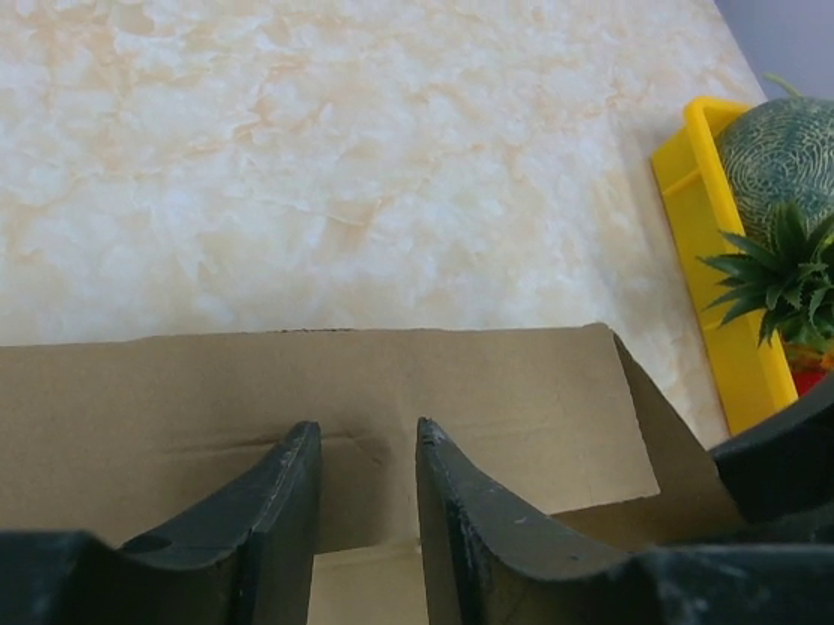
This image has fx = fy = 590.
If the yellow tray @ (752, 375) swapped spots with whatever lies at the centre of the frame, would the centre item head right or left?
right

To set a cup down right next to the yellow tray @ (752, 375), which side of the image should it go on, left or right?
right

